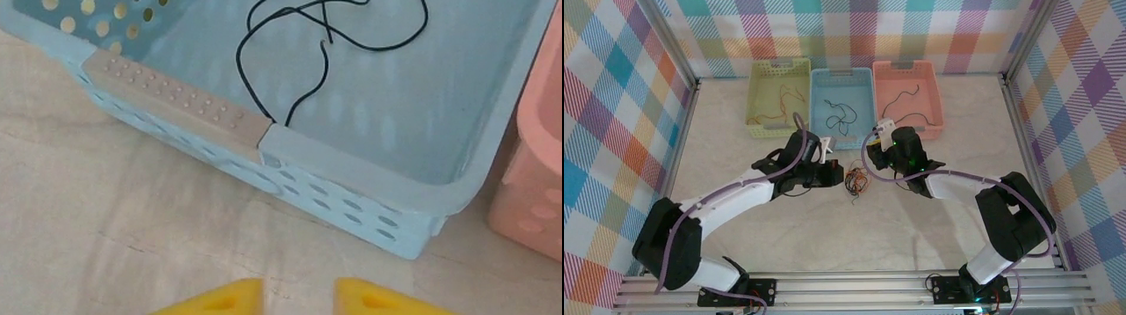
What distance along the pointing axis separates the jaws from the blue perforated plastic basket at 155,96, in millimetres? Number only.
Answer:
81
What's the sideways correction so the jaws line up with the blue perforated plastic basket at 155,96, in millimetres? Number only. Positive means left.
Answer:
49
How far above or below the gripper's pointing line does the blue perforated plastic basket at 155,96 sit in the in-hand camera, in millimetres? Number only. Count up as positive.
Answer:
11
